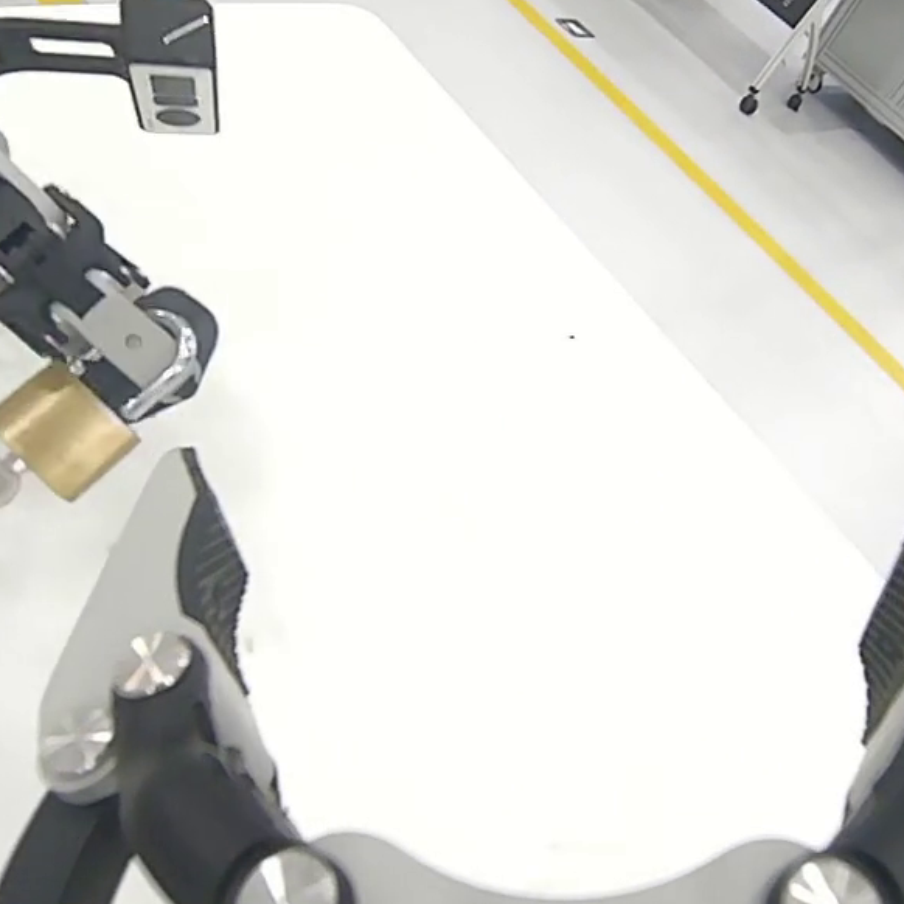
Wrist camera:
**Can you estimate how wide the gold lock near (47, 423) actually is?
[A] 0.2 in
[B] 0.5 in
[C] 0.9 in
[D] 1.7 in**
[D] 1.7 in

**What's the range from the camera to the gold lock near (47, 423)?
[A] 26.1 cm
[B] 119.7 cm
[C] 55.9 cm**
[A] 26.1 cm

